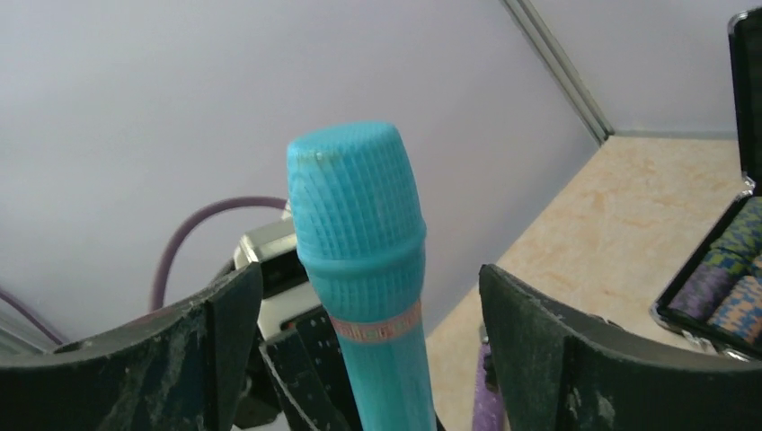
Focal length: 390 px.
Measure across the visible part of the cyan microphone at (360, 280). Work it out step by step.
True size ≈ 3.8 cm
Edges: (315, 287), (423, 272)
Size in pixels = √((423 - 315)² + (287 - 272)²) = 109 px
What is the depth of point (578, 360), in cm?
7.7
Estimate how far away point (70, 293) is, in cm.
63.5
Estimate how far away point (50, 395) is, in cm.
5.1
